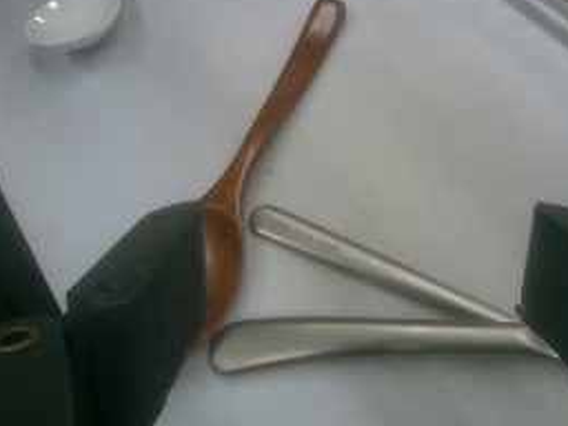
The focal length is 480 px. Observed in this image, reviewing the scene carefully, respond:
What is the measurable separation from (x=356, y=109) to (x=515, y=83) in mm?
71

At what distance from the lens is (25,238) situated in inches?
8.13

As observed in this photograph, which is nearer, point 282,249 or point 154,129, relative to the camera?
point 282,249

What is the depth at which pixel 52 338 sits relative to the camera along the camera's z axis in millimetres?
66

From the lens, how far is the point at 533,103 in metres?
0.20

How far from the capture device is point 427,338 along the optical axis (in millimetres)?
159

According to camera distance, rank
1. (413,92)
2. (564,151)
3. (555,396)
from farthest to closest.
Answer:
(413,92) → (564,151) → (555,396)

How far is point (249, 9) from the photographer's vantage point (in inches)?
9.36

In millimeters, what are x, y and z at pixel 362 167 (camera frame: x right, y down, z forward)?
(33, -19, 197)

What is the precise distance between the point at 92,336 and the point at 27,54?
227 millimetres

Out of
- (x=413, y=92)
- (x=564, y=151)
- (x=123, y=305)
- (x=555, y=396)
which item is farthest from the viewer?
(x=413, y=92)

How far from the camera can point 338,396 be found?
16.6 cm

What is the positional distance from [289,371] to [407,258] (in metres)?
0.06

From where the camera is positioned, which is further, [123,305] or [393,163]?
[393,163]

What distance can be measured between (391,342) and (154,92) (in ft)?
0.50

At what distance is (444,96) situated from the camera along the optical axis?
0.669 feet

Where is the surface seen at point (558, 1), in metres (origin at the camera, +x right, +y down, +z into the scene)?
(0.129, -0.100, 0.214)

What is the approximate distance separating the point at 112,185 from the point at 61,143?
0.04 metres

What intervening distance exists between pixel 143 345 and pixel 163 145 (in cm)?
15.4

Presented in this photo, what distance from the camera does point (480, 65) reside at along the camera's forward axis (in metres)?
0.21

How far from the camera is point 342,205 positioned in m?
0.19

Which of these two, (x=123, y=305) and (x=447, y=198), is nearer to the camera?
(x=123, y=305)

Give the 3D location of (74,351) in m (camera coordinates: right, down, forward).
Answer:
(-0.028, 0.019, 0.067)
